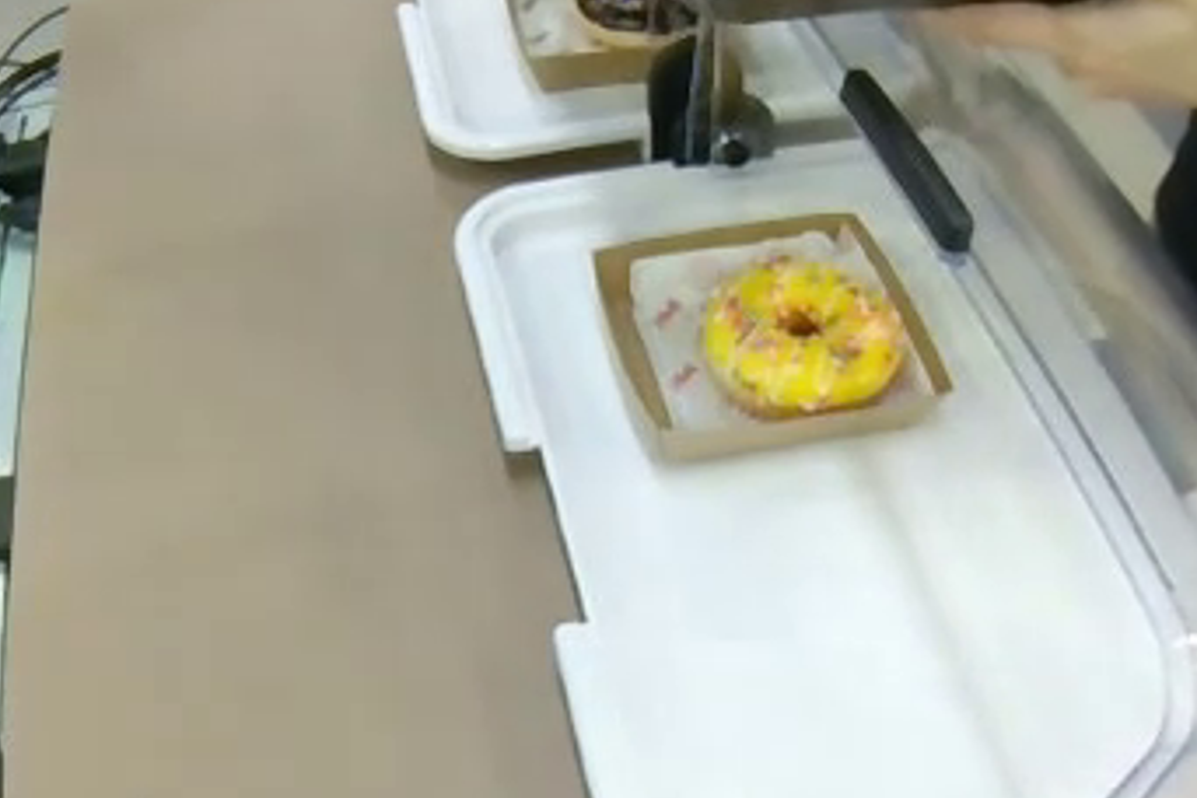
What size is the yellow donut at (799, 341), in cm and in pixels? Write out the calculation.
Real size ≈ 9.5 cm
Edges: (705, 337), (904, 337)
Apparent size = 904 - 705 = 199 px
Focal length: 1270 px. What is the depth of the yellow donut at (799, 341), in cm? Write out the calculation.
Depth = focal length × real size / apparent size = 1270 × 9.5 / 199 = 60.6 cm
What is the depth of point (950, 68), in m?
0.448
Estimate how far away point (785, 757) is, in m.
0.482
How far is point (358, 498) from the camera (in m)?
0.588
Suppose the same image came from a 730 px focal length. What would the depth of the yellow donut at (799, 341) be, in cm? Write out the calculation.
Depth = focal length × real size / apparent size = 730 × 9.5 / 199 = 34.8 cm
